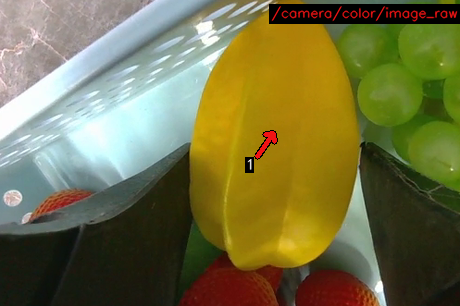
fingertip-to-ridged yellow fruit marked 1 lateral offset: Left by 0.1 cm
